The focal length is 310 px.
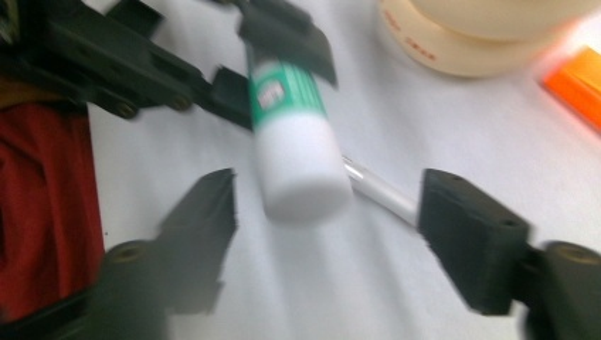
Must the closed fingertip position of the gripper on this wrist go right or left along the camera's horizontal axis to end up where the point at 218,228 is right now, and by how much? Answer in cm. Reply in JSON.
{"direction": "left", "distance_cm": 3.0}

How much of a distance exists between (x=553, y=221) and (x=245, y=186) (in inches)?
6.26

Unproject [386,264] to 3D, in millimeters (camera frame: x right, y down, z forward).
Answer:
(44, 48, 157)

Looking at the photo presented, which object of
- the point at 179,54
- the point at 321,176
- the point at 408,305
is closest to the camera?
the point at 321,176

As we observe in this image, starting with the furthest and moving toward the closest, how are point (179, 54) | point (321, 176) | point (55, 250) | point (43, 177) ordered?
1. point (43, 177)
2. point (55, 250)
3. point (179, 54)
4. point (321, 176)

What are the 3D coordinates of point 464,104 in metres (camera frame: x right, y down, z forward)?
(0.090, -0.036, 0.168)

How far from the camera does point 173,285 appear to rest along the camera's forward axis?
63 millimetres

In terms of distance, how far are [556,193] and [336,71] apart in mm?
131

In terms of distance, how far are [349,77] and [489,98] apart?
77 mm

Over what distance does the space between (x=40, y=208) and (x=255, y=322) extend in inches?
8.09

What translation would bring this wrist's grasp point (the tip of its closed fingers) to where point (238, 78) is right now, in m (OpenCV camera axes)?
(-0.034, -0.044, 0.014)

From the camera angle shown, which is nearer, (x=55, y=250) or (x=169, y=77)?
(x=169, y=77)

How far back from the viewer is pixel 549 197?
155mm

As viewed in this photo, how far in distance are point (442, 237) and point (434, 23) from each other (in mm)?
105

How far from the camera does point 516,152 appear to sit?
0.161 metres

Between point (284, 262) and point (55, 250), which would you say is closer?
point (284, 262)

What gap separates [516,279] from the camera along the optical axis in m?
0.067

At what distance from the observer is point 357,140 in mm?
171

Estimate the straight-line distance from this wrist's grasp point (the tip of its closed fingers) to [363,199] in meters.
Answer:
0.058

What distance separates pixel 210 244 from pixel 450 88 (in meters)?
0.156

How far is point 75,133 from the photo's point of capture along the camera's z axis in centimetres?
27.8

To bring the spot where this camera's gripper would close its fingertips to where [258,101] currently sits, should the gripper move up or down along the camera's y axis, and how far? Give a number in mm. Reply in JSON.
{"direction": "up", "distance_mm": 29}

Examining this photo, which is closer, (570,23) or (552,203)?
(570,23)

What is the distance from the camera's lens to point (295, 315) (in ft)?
0.515

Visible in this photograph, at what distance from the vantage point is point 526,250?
0.065 metres

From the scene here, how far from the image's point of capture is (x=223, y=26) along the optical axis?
19.3 centimetres

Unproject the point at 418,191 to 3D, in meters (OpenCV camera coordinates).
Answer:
(0.063, 0.012, 0.162)
